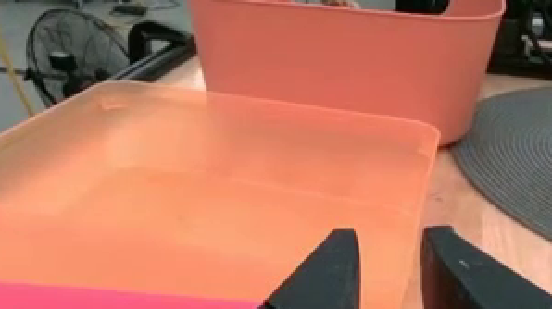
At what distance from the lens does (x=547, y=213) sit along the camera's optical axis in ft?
1.358

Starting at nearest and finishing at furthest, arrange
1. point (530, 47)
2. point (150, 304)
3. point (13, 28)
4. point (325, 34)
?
point (150, 304) → point (325, 34) → point (530, 47) → point (13, 28)

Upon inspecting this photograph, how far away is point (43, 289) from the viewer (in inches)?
9.76

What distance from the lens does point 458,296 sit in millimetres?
80

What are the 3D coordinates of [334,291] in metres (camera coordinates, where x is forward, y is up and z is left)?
(0.079, -0.018, -0.008)

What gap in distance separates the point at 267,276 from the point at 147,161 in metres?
0.247

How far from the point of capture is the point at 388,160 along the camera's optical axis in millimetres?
419

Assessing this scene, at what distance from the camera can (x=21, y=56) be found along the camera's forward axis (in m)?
3.274

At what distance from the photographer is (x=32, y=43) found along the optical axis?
6.862 ft

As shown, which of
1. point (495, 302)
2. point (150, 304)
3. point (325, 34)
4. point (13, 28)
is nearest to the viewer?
point (495, 302)

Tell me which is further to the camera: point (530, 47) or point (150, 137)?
point (530, 47)

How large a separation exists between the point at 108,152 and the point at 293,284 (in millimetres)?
410

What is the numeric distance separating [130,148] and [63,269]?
185mm

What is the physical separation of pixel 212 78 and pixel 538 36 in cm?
41.7

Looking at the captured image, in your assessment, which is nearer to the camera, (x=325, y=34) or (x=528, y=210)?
(x=528, y=210)

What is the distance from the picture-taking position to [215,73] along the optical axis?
52.9 cm

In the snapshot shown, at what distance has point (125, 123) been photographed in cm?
47.4

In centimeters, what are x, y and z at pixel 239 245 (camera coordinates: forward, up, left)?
(38.4, -5.7, 2.2)

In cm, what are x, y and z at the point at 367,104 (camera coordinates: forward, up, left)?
(49.2, 4.1, -7.7)

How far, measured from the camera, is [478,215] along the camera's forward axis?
41.4cm

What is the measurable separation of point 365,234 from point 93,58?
1.713 meters

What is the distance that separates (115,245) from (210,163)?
190 mm

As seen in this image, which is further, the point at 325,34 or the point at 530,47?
the point at 530,47
